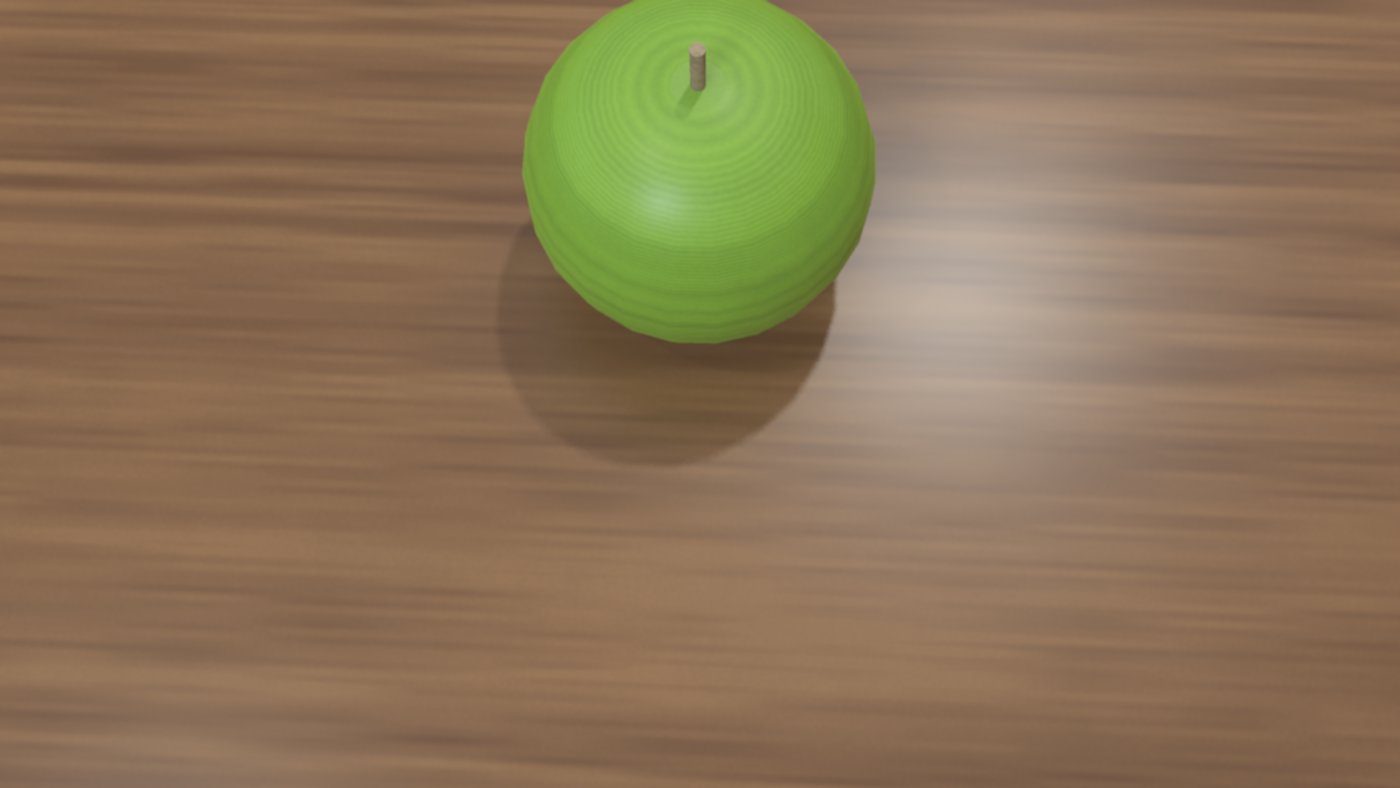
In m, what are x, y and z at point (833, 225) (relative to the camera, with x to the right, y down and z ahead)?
(0.022, -0.027, 0.249)

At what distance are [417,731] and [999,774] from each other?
99 millimetres

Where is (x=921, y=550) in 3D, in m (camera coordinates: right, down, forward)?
(0.039, 0.028, 0.272)

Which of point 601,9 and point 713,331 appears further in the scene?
point 601,9

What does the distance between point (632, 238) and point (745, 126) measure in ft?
0.081

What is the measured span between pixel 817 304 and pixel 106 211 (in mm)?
137

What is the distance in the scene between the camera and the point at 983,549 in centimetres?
27.2

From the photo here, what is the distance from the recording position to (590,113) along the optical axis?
24.3 cm

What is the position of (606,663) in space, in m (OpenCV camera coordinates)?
(-0.016, 0.047, 0.266)

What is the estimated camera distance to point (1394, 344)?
28.4 centimetres

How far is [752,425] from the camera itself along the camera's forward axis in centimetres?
28.0

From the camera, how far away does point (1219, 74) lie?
0.994 feet

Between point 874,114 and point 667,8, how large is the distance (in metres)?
0.065

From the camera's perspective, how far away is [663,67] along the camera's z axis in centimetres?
24.1

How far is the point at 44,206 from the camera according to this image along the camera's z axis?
11.63 inches

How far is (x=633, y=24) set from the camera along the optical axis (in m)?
0.248

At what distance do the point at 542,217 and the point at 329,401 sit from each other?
0.059m

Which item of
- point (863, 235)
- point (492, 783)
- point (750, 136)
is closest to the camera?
point (750, 136)

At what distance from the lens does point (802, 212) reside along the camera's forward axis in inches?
9.57

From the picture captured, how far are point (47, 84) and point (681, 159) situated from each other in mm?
145

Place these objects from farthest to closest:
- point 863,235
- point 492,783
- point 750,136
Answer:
1. point 863,235
2. point 492,783
3. point 750,136
